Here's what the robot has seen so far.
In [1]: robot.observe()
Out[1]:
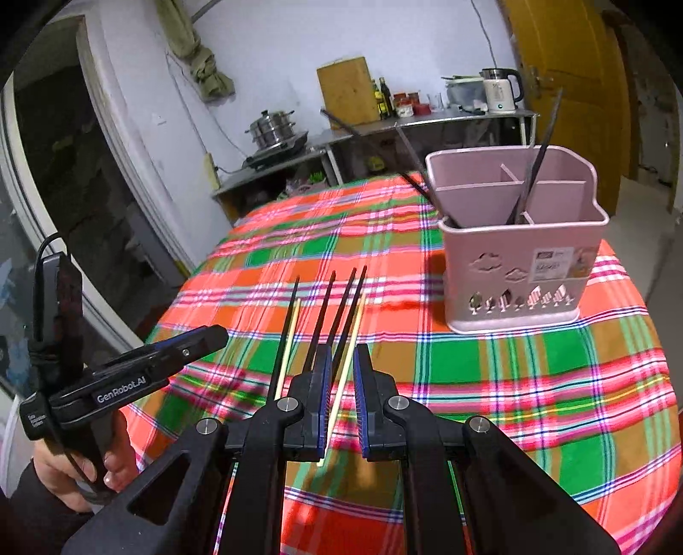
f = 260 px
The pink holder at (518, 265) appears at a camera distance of 6 inches.
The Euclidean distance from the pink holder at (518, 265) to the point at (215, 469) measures 8 inches.
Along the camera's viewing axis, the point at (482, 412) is 6 inches out.
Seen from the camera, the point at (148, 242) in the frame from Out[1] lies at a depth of 63 inches.
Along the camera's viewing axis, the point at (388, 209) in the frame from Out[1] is 16 inches out.
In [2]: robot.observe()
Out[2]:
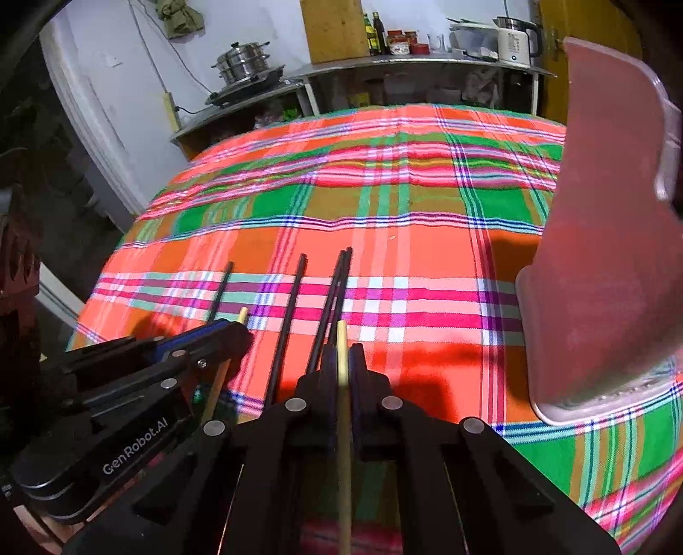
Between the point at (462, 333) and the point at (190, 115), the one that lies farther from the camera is the point at (190, 115).
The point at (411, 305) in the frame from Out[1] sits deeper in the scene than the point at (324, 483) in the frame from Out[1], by 4 inches.
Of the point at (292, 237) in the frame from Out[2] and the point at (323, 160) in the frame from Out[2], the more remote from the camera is the point at (323, 160) in the frame from Out[2].
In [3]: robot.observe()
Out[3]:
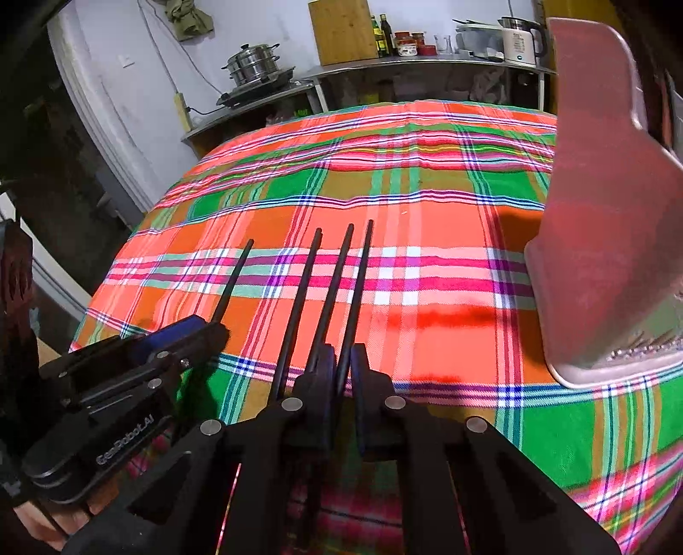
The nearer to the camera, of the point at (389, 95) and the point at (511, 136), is the point at (511, 136).
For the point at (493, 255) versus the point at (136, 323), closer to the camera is the point at (493, 255).
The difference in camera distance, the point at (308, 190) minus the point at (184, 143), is -32 inches.
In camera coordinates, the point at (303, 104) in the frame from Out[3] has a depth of 37 inches.
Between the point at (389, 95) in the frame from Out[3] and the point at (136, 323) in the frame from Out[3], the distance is 56 inches.
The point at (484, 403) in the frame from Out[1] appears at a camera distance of 7 inches.
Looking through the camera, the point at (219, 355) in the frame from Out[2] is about 5 inches away.
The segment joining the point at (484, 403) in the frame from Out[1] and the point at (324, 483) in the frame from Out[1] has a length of 5 inches.
